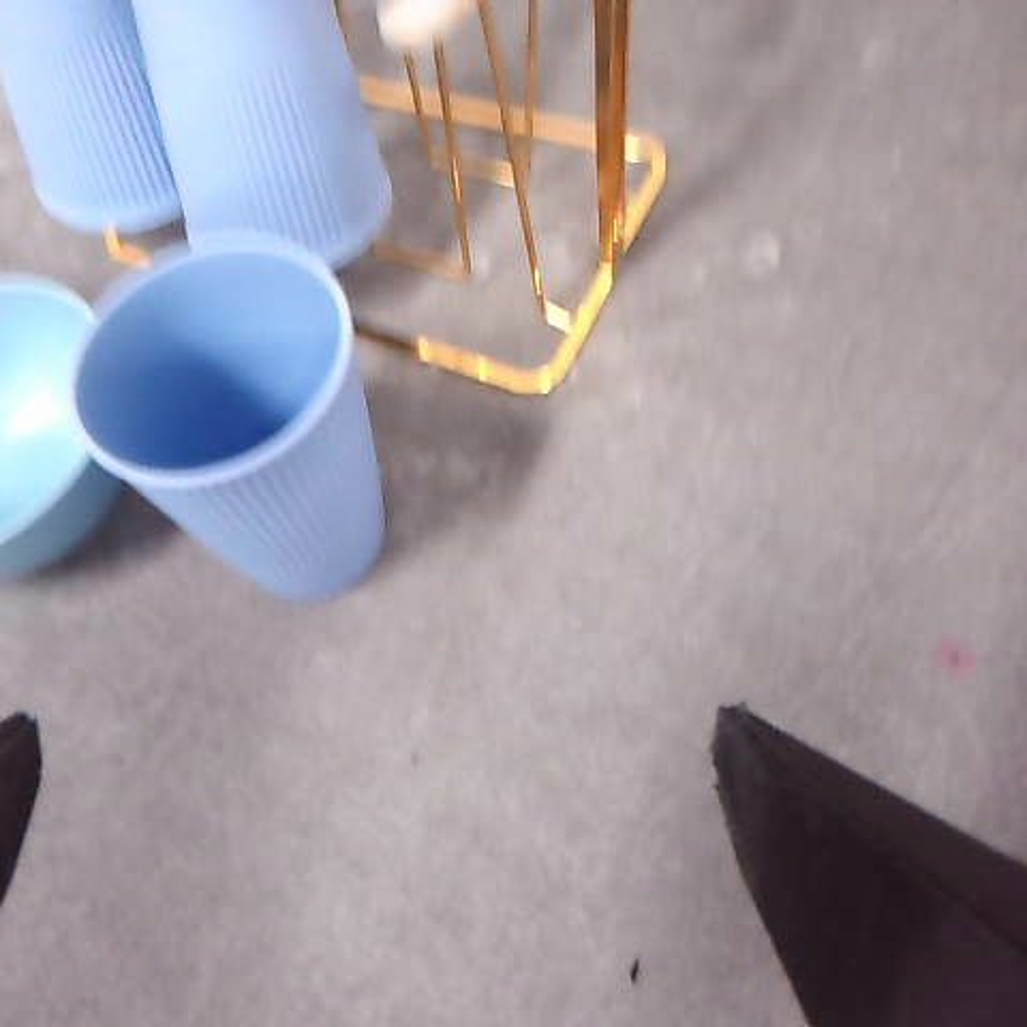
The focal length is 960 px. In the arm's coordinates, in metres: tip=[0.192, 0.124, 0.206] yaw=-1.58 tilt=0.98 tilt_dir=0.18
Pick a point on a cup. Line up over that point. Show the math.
Cup: at (242, 409)
Going straight down, the gripper lands at: (545, 968)
Error right in the picture: about -0.084 m
Error up in the picture: about 0.172 m
Picture right, in the arm's axes = (cos(yaw), sin(yaw)) = (cos(-1.58), sin(-1.58)) = (-0.009, -1.000)
Picture up, in the arm's axes = (-sin(yaw), cos(yaw)) = (1.000, -0.009)
Move = error right * picture right + error up * picture up = -0.084 * (-0.009, -1.000) + 0.172 * (1.000, -0.009) = (0.173, 0.082) m
New position = tip + move = (0.192, 0.124) + (0.173, 0.082) = (0.365, 0.206) m
Distance to move = sqrt(0.173^2 + 0.082^2) = 0.191 m
Lined up already (within 0.02 m)? 0.191 >= 0.02, so no
